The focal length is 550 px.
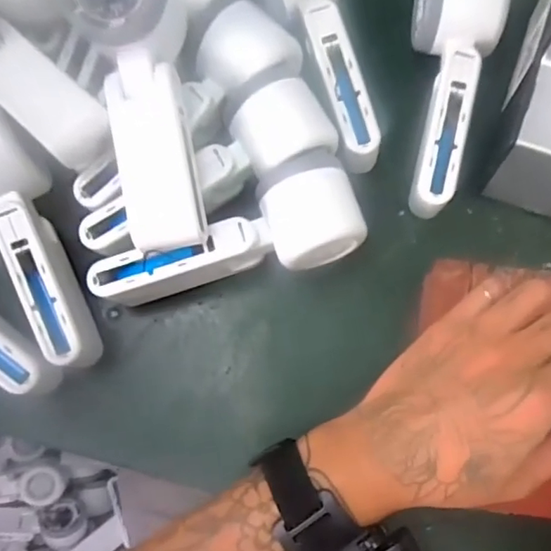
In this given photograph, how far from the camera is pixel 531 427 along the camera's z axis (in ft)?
0.793

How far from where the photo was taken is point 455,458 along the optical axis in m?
0.249

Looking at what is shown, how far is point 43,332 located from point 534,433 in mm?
275

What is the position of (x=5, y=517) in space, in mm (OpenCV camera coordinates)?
(-347, 317, 731)

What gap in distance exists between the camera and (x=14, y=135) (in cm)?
36.2

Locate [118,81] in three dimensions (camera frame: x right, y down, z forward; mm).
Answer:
(-85, -105, 333)

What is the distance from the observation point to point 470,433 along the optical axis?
245 mm

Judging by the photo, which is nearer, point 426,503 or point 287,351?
point 426,503

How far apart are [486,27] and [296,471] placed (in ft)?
0.974

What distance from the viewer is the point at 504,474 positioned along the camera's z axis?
251mm

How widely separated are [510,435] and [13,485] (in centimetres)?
69.7

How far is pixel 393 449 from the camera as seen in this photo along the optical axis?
26.1 cm

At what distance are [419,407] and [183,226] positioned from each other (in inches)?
6.43

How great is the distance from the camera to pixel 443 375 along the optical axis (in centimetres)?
26.8

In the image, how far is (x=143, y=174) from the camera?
0.324 meters

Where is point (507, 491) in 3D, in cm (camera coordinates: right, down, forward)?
(11.7, 10.9, 25.7)

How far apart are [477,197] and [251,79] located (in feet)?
0.541

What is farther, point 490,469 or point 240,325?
point 240,325

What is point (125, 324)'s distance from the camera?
1.231ft

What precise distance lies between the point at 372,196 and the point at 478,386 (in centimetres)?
16.5
